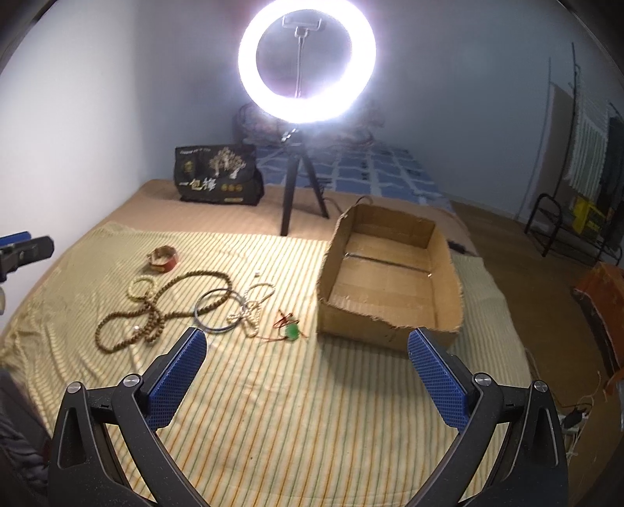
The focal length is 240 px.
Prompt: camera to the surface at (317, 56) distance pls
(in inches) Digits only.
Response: 11.4

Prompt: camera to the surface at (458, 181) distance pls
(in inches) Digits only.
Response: 57.9

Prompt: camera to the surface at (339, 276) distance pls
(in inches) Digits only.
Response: 14.1

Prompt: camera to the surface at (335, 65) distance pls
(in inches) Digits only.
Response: 11.2

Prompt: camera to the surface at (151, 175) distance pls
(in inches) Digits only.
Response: 26.7

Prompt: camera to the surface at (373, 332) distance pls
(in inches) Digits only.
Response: 9.3

